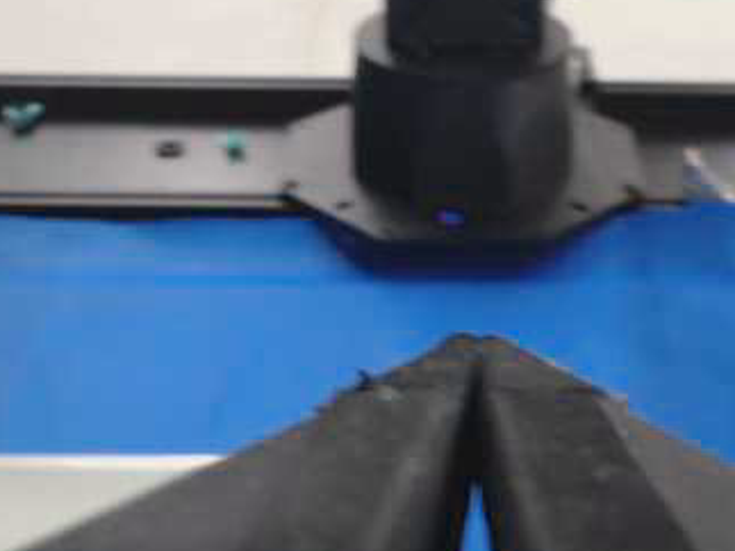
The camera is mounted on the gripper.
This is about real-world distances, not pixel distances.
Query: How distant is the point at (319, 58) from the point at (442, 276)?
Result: About 254 cm
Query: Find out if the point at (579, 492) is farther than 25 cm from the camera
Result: No
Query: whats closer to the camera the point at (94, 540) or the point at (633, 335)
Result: The point at (94, 540)
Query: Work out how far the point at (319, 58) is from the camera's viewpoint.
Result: About 326 cm
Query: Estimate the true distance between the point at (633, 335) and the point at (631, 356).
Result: About 2 cm
